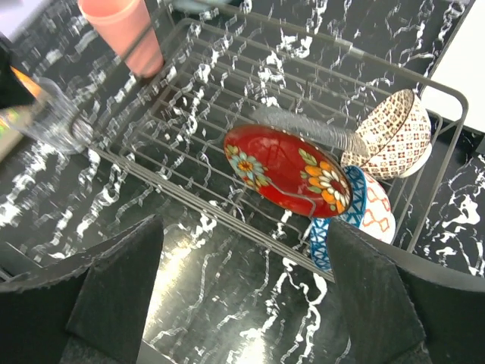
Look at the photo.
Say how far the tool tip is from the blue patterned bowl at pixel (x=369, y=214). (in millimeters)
Around 167 millimeters to the blue patterned bowl at pixel (x=369, y=214).
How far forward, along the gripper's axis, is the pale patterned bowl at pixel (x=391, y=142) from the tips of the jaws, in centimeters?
That'd be 14.2 centimeters.
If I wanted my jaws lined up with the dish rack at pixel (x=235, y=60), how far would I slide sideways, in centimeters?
Best guess: 1.4 centimeters left.
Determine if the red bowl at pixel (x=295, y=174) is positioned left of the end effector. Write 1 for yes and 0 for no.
0
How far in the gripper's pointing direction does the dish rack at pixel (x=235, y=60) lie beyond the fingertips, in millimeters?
I'd say 410 millimeters.
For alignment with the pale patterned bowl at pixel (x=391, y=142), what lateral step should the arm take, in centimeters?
Probably 14.9 centimeters right.
